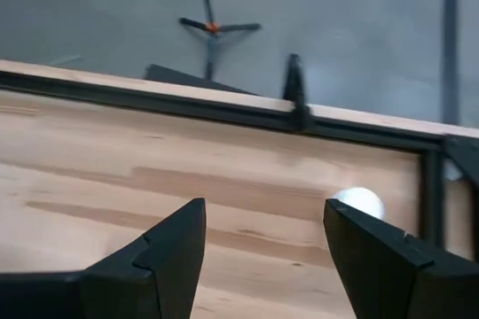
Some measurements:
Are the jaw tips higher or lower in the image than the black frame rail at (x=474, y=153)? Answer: Lower.
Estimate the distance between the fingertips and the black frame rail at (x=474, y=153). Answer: 31.6 cm.
